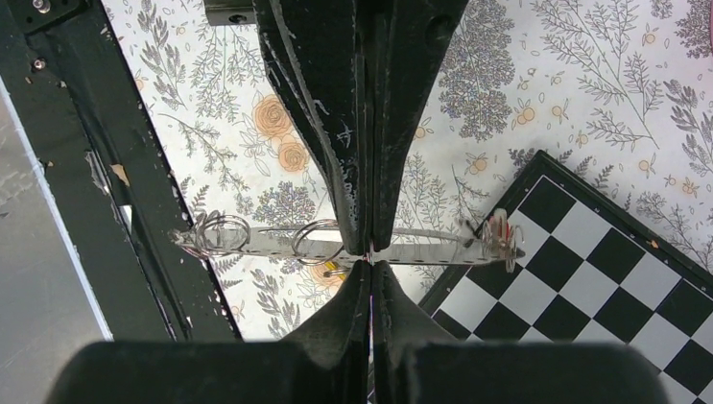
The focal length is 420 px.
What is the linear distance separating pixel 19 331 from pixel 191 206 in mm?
226

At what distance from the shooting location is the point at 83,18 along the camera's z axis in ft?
1.36

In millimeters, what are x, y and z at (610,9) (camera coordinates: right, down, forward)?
(218, -165, 349)

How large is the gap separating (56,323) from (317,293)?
0.888 ft

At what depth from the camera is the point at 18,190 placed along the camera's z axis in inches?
16.75

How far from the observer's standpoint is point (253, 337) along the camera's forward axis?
39.9 centimetres

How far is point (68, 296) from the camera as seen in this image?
42.1 centimetres

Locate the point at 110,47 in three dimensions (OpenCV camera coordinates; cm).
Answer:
(-23.5, -14.8, 41.0)

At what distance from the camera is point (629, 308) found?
0.33 metres

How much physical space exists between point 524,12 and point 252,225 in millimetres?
309

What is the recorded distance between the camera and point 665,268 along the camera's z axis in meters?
0.33

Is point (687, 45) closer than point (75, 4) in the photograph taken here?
Yes

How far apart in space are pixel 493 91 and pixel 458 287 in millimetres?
174

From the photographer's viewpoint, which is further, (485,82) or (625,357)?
(485,82)

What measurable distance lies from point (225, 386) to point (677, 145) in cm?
42.7

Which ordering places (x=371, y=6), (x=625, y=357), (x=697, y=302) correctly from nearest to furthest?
1. (x=625, y=357)
2. (x=371, y=6)
3. (x=697, y=302)

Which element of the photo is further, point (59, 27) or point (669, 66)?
point (59, 27)

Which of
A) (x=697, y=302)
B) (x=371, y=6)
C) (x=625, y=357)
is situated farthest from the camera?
(x=697, y=302)

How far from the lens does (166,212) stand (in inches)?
16.03

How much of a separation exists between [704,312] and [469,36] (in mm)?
304

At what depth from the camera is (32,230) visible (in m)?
0.42

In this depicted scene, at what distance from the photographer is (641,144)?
0.35 m

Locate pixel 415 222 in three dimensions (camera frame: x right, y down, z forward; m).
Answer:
(0.054, 0.018, 0.375)
